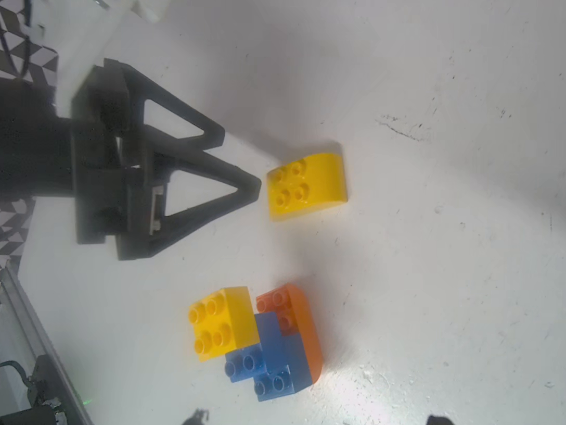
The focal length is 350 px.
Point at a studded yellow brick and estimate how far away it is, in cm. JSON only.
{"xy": [307, 185], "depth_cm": 22.6}
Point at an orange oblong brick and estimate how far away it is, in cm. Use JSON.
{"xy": [286, 300], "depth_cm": 22.8}
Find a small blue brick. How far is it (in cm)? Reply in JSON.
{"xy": [244, 361], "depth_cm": 20.0}
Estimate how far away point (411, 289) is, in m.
0.199
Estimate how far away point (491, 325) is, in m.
0.175
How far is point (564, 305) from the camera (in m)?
0.159
